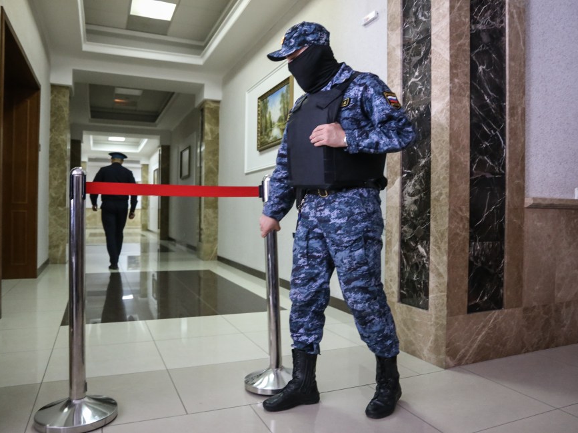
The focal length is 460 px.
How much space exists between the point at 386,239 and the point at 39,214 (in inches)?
178

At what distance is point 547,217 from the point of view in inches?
107

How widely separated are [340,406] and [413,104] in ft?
5.50

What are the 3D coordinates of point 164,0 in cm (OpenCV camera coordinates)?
(-147, -255, 550)

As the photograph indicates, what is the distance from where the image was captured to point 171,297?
4.27 m

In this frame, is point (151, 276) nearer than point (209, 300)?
No

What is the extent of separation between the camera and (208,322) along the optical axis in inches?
133

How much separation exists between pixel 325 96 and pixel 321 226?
0.53 metres

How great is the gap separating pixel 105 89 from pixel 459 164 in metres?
8.58

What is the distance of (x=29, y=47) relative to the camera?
15.6 feet

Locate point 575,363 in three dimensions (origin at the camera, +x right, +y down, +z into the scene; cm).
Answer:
(155, 80, 249)

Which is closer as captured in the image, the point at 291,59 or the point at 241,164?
the point at 291,59

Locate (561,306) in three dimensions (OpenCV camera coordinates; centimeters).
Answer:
(166, 55, 281)

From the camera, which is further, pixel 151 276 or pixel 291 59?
pixel 151 276

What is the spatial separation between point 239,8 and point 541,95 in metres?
3.54

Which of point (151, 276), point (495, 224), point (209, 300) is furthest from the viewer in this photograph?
point (151, 276)

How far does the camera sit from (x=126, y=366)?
2.40 metres

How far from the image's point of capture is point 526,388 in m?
2.12

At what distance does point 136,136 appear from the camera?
12.7 meters

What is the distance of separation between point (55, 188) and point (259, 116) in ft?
10.8

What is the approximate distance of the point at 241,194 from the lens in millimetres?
2237

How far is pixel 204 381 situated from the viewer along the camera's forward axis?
7.16 feet

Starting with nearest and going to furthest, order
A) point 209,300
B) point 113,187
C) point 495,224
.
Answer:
point 113,187 → point 495,224 → point 209,300
